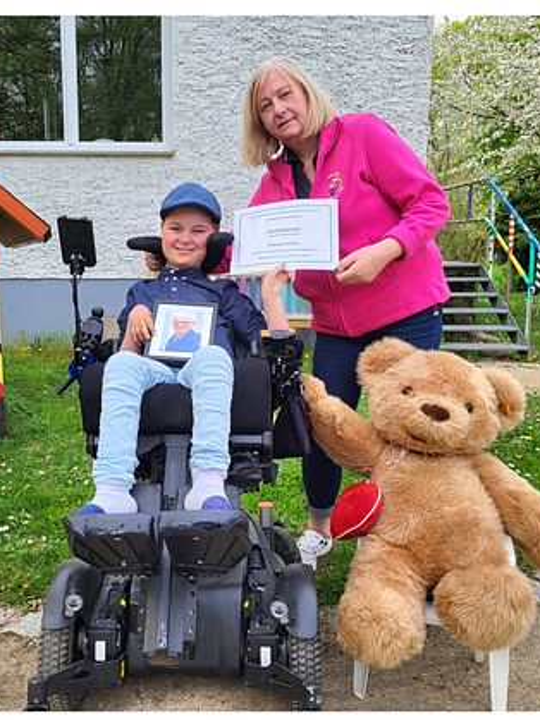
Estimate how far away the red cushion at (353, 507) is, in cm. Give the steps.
Opposite edges: (357, 482), (357, 538)
True span ≈ 18.6 cm
Span in pixels = 538 − 482 = 56 px
Focal length ≈ 700 px
Distance from the camera = focal length × true span ÷ span in pixels = 700 × 18.6 ÷ 56 = 232.5 cm
